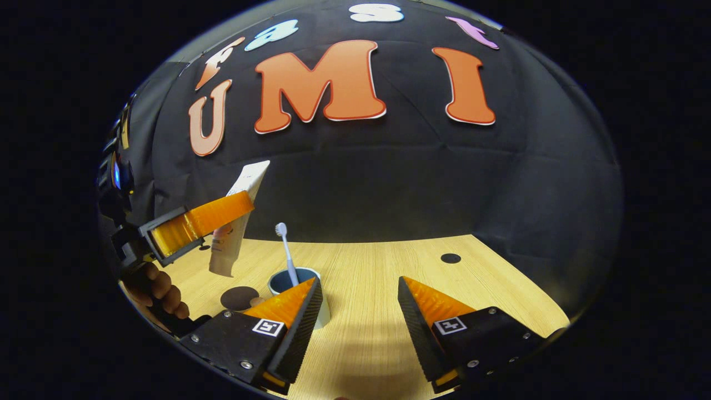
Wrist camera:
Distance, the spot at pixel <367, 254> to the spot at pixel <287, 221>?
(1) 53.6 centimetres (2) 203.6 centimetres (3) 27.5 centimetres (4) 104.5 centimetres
(3) 27.5 centimetres
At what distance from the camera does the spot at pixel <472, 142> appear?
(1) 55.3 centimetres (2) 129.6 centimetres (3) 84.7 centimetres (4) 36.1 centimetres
(4) 36.1 centimetres
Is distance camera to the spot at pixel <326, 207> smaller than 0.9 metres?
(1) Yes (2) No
(1) Yes
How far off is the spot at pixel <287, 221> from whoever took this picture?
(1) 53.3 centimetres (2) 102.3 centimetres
(1) 53.3 centimetres
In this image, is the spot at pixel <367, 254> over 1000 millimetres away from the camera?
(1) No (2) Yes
(1) No
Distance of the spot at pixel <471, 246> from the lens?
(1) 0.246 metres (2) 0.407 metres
(2) 0.407 metres
